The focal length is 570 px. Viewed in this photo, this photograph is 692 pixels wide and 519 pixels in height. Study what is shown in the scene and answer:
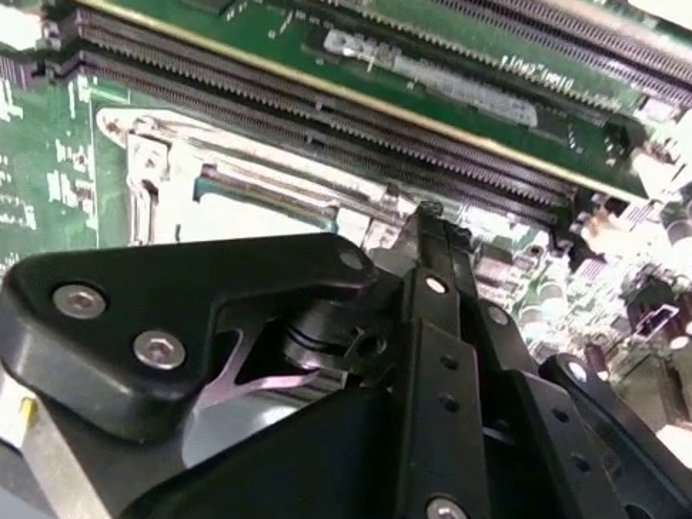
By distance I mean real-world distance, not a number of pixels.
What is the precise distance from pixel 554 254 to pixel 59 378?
0.396 feet

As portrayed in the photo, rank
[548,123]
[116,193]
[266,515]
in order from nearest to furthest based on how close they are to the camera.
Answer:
[266,515] < [548,123] < [116,193]

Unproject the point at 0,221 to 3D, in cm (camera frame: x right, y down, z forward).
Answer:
(-11.7, -1.3, 19.9)

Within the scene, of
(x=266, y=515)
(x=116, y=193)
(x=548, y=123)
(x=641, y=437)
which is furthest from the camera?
(x=116, y=193)

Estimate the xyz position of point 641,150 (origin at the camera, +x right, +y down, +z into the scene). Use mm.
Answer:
(66, -25, 123)

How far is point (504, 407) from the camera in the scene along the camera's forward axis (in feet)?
0.309

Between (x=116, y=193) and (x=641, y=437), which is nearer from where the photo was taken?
(x=641, y=437)

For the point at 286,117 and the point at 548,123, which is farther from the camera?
the point at 286,117

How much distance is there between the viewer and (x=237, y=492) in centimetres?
6.2

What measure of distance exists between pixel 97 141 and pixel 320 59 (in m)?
0.087

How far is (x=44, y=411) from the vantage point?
71mm

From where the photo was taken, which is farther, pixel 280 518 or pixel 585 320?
pixel 585 320

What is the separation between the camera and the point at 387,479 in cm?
6.6

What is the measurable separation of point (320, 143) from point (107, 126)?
0.060 metres

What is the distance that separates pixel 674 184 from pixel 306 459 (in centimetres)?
12.8

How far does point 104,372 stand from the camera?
0.223ft

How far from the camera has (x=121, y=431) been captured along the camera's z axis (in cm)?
7.1

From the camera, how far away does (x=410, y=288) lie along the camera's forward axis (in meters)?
0.115

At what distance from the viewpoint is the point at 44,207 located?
0.626 feet

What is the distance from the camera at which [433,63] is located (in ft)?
0.409

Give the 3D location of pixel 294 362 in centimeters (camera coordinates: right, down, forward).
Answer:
(-1.0, 2.0, 10.8)

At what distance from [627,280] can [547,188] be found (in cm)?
4.6

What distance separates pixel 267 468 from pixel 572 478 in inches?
1.61
